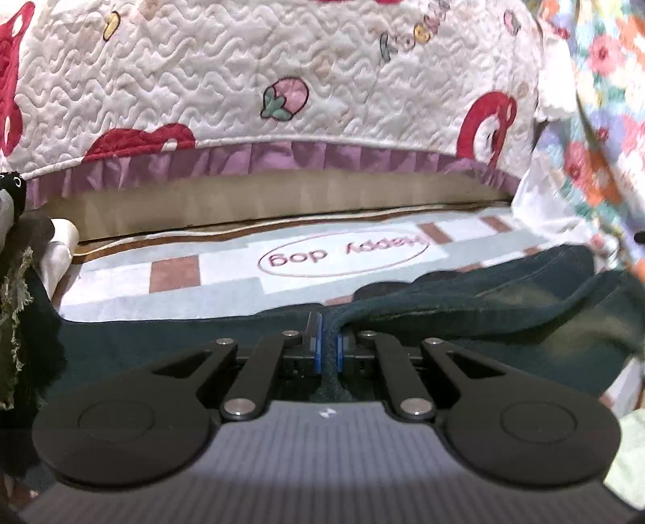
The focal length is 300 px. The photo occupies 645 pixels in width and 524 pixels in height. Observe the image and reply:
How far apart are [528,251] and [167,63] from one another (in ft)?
2.32

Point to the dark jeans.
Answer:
(464,323)

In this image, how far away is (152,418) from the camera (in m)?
0.05

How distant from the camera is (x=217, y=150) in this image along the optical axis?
0.40 meters

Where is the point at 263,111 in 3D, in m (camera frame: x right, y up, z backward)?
(-0.089, 0.205, -0.391)

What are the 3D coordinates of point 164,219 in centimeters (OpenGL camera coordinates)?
(-25.6, 5.6, -43.1)

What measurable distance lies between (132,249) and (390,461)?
1.518ft

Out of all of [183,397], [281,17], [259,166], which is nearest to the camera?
[183,397]

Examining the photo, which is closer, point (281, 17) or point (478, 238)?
point (281, 17)

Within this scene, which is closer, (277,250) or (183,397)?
(183,397)

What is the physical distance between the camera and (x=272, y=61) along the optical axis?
0.35 m

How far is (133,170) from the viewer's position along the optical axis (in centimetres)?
35.2

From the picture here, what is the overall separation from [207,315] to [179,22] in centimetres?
38.6

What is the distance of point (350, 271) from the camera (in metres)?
0.41

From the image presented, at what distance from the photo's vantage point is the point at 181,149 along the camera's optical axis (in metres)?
0.37

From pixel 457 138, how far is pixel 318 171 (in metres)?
0.30

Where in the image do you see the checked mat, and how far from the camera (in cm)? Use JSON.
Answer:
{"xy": [225, 277], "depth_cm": 37.1}

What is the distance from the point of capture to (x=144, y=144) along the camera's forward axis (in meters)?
0.34

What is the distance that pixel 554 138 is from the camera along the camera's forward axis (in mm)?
569
